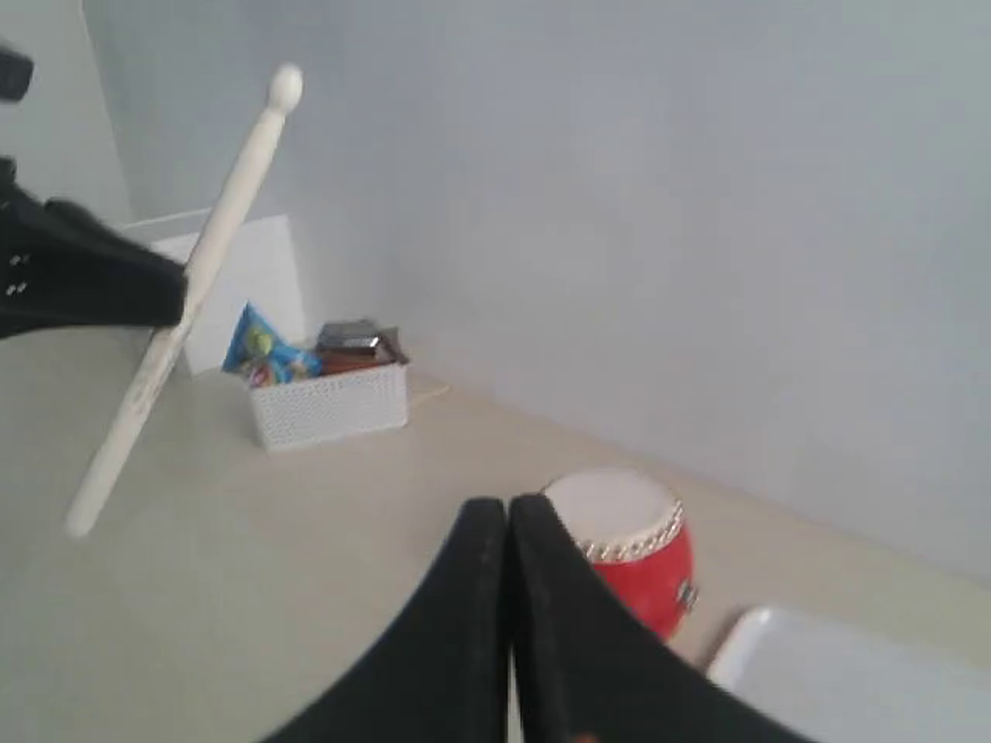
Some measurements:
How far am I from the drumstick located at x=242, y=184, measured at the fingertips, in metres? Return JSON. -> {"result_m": 0.298}
